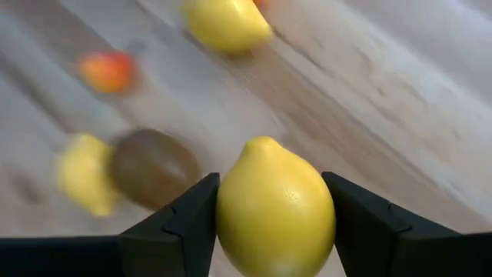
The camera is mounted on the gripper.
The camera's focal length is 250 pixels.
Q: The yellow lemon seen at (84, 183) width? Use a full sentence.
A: The yellow lemon seen at (84, 183) is approximately 34 mm in width.
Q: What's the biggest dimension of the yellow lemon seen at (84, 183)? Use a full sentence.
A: Measured end to end, the yellow lemon seen at (84, 183) is approximately 58 mm.
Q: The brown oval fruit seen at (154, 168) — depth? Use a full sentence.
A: Looking through the camera, the brown oval fruit seen at (154, 168) is about 159 mm away.
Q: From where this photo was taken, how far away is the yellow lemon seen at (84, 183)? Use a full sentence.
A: Measured from the camera, the yellow lemon seen at (84, 183) is 173 mm away.
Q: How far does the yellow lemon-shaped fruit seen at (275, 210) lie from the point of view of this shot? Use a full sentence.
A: The picture puts the yellow lemon-shaped fruit seen at (275, 210) at a depth of 77 mm.
